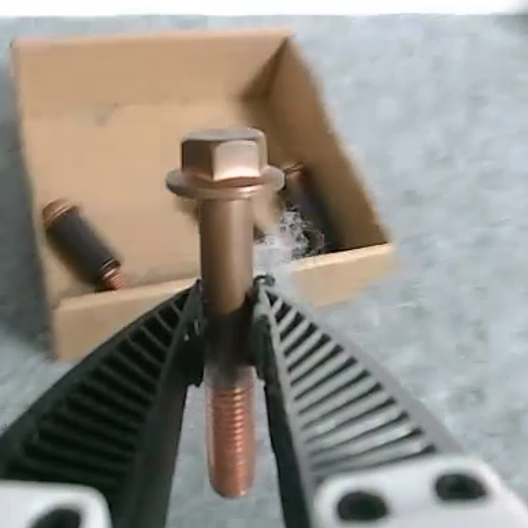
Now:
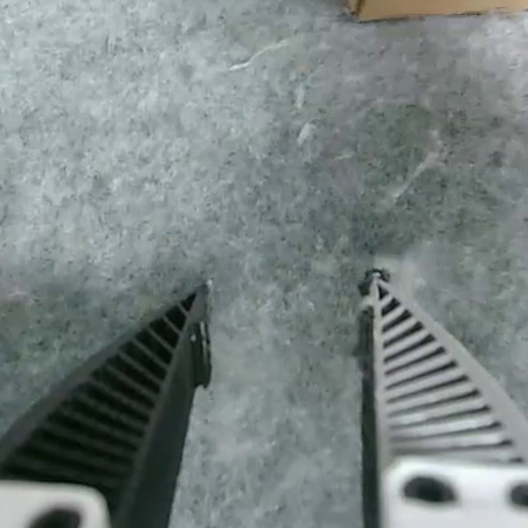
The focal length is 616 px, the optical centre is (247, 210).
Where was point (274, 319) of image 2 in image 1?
out of view
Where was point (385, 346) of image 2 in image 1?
on the gripper
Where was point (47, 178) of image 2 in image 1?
out of view
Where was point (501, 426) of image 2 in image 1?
on the gripper
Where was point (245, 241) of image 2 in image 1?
out of view
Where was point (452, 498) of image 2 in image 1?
on the gripper
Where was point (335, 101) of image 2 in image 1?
hidden
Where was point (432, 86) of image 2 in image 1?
hidden
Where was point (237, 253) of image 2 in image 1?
out of view
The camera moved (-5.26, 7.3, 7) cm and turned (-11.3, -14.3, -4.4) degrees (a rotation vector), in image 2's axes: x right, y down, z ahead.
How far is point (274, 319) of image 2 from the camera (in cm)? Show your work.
In image 1: out of view, so can't triangulate
Estimated depth: about 17.4 cm
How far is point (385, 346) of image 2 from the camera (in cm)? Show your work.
In image 1: it moves with the camera, so can't triangulate
Estimated depth: about 11.0 cm
